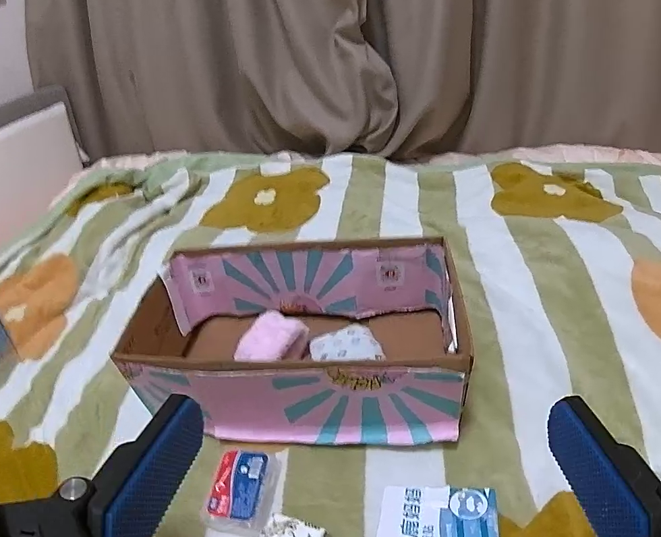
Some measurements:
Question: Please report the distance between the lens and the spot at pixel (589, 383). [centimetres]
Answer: About 34.8 centimetres.

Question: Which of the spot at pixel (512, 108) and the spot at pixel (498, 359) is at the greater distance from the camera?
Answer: The spot at pixel (512, 108).

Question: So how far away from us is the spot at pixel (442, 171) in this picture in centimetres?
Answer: About 82.4 centimetres.

